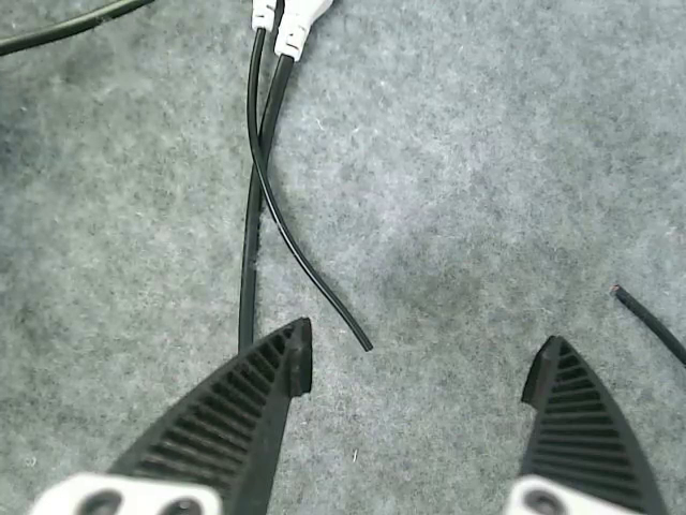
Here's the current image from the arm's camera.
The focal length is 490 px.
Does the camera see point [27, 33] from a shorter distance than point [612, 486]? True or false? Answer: false
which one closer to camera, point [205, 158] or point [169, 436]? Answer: point [169, 436]
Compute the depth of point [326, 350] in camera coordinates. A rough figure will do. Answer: approx. 185 mm
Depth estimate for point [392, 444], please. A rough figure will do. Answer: approx. 186 mm
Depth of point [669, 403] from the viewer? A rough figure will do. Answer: approx. 194 mm
